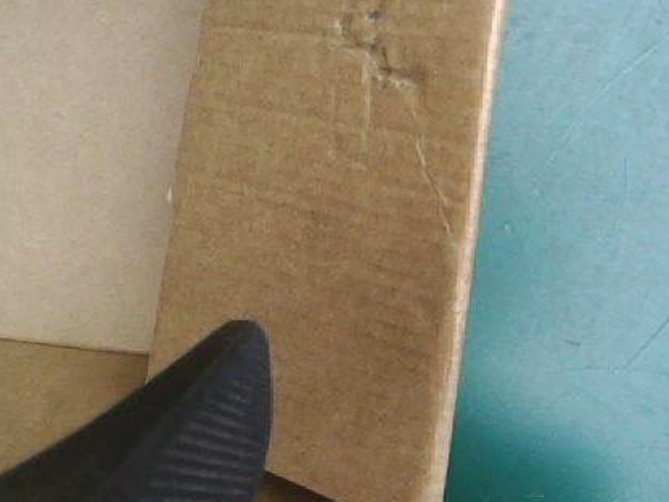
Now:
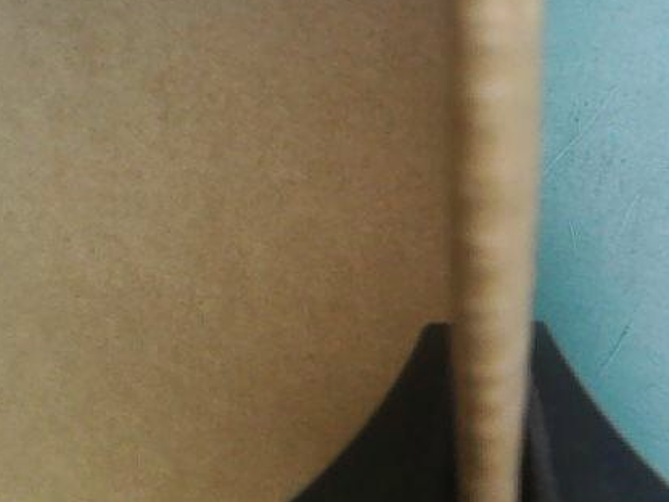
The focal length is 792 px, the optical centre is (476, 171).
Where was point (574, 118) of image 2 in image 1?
[657, 18]
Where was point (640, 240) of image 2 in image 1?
out of view
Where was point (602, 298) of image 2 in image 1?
[652, 268]
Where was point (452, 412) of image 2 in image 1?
on the gripper
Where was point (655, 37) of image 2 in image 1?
out of view
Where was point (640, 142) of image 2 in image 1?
out of view
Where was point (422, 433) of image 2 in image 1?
on the gripper
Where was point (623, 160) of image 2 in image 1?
out of view
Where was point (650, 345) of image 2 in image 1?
out of view
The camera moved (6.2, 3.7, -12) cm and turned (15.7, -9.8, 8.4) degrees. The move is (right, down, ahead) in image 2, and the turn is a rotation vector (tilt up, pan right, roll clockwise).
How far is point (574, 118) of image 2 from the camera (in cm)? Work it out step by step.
Match in image 1: (657, 18)
Lens distortion: small
With the camera's turn undone = (657, 18) rotated by (-15.7, 9.8, -8.4) degrees = (792, 199)
Parallax in x = 792 - 574 = 218 px
Pixels from centre = 792 - 476 = 316 px
Depth = (focal length * move right - pixels from centre * move ahead) / parallax = (792 * 6.2 - 316 * (-12)) / 218 = (4910.4 - (-3792)) / 218 = 8702.4 / 218 = 39.9 cm
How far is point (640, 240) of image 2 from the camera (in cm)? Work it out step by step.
Match in image 1: out of view, so can't triangulate
Depth ≈ 37.9 cm
